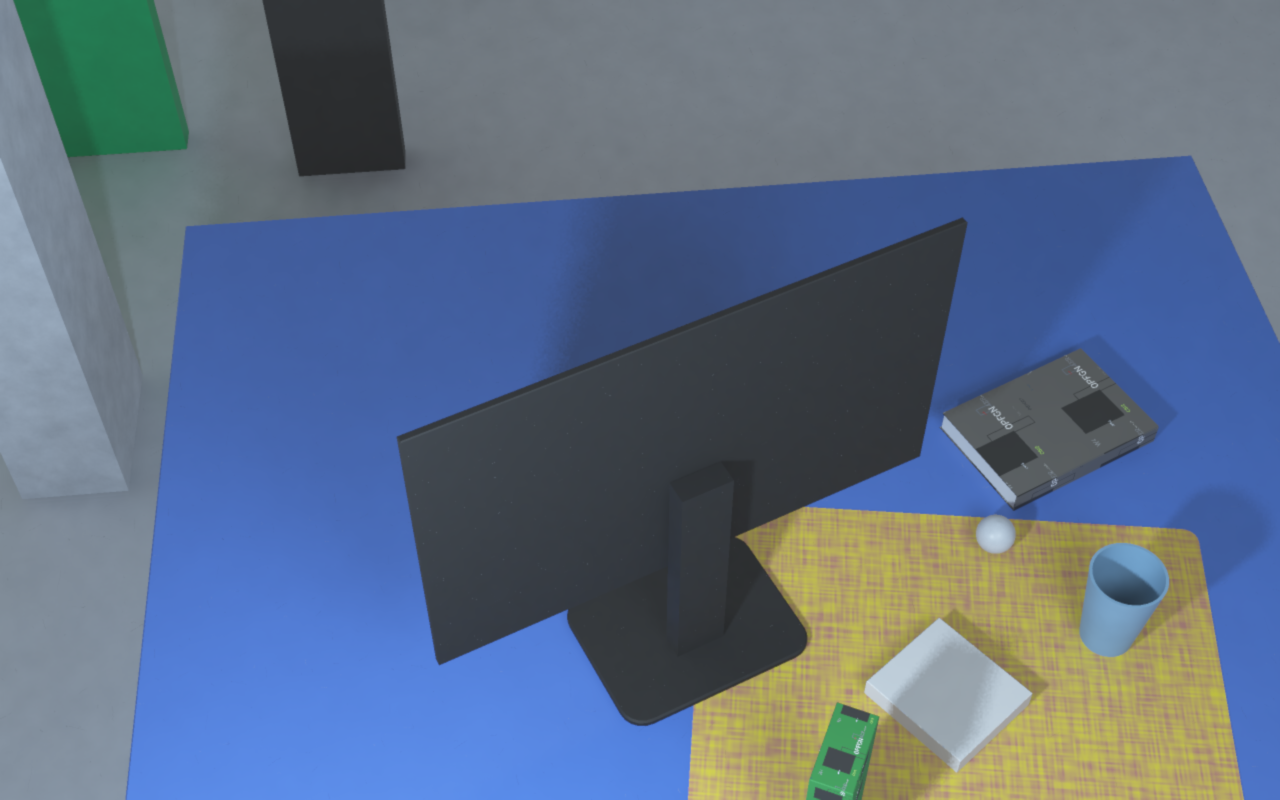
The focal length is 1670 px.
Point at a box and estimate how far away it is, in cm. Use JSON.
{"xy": [948, 694], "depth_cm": 171.0}
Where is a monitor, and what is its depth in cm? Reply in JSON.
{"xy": [678, 476], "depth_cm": 156.7}
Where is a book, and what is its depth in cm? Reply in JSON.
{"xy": [1048, 428], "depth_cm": 193.5}
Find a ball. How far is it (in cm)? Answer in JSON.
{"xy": [995, 534], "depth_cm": 182.3}
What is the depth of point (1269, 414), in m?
1.98
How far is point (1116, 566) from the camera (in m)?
1.75
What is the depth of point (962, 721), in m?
1.69
